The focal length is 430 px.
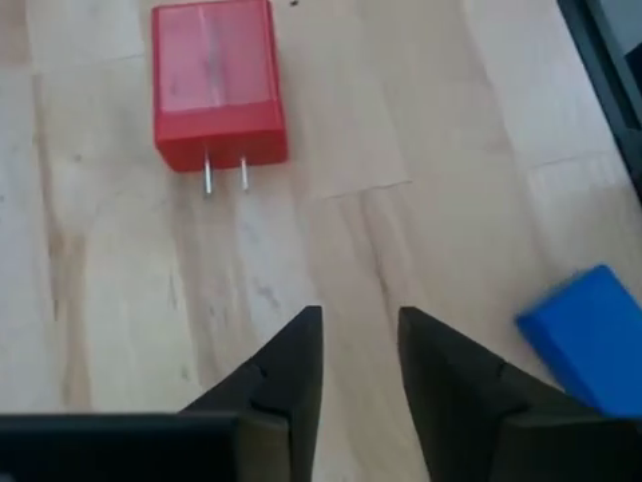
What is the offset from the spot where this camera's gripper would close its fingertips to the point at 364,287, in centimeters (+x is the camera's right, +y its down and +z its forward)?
(0.6, -0.3, 5.0)

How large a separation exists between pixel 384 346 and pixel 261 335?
0.145 ft

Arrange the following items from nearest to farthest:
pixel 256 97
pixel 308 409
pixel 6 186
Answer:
pixel 308 409 < pixel 256 97 < pixel 6 186

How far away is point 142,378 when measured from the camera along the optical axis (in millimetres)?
149

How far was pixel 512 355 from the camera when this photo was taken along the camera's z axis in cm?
15.5

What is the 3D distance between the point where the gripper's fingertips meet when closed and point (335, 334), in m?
0.047

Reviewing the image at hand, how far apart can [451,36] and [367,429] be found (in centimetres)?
16.2

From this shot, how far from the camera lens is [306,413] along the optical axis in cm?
7.4

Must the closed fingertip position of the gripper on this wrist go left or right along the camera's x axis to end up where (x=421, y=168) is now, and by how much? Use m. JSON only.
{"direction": "right", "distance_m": 0.030}

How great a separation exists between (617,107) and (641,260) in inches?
2.54

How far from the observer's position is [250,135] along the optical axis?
143 mm

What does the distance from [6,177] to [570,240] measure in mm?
219

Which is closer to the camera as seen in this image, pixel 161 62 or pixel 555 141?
pixel 161 62

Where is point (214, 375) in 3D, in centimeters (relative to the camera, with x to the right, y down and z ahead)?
(-3.7, 4.7, 15.0)

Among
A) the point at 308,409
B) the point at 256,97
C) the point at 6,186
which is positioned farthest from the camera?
the point at 6,186

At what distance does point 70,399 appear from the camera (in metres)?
0.146

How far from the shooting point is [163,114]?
141 mm

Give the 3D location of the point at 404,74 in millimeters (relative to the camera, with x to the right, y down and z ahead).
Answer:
(35, -70, 181)

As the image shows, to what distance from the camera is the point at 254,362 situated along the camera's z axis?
0.074 m

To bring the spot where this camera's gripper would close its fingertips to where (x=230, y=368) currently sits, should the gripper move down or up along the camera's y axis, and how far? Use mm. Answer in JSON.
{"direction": "down", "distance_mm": 25}

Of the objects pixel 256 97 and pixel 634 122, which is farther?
pixel 634 122

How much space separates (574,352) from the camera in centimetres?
14.2

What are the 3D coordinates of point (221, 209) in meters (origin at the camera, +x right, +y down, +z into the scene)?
(-0.038, -0.012, 0.164)

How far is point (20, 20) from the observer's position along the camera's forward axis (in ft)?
0.597

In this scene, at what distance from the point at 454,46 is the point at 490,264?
0.312ft

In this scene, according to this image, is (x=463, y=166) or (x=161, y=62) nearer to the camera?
(x=161, y=62)
